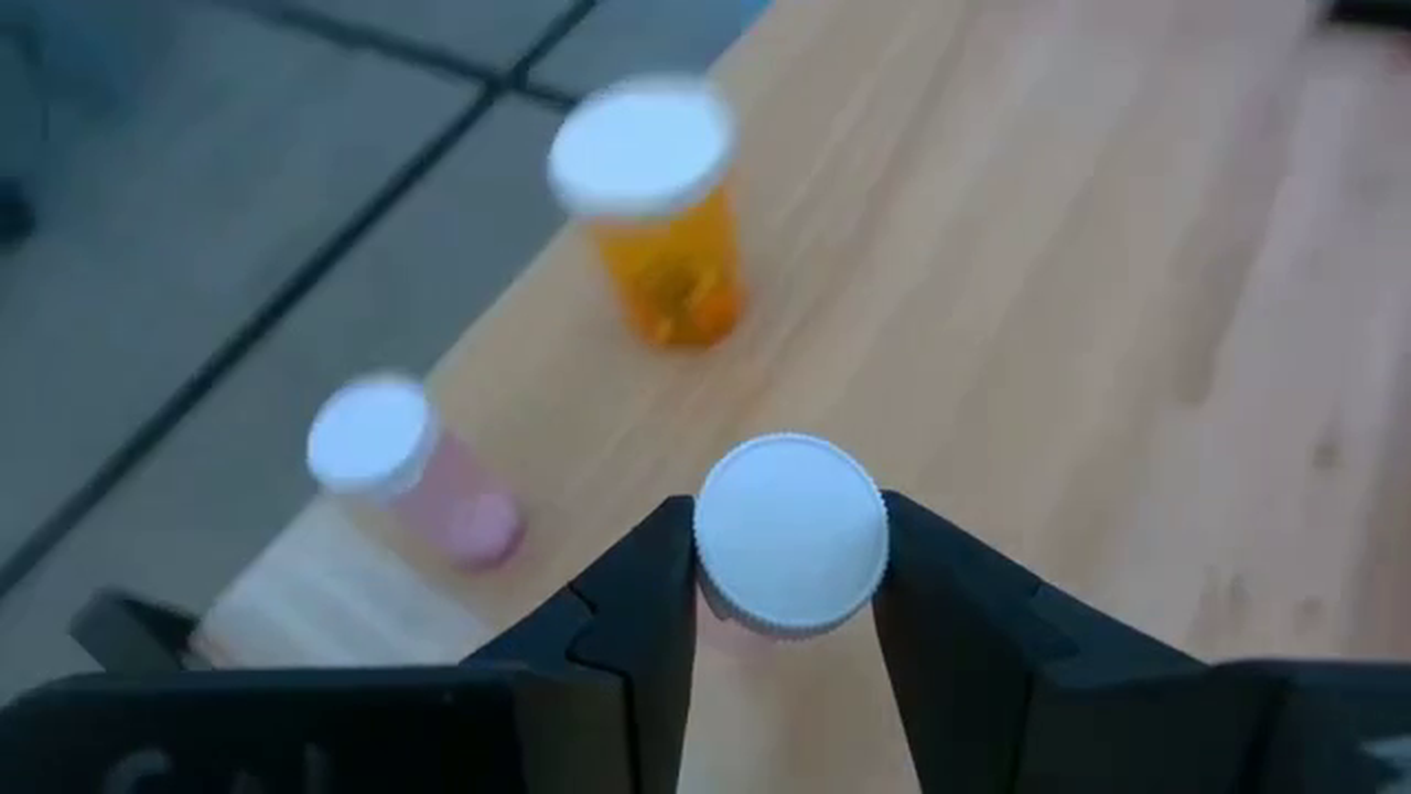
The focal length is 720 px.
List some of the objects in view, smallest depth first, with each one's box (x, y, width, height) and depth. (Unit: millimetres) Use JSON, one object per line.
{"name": "pink bottle", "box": [306, 375, 217, 194], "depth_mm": 149}
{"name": "orange pill bottle", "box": [549, 75, 194, 271], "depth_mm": 174}

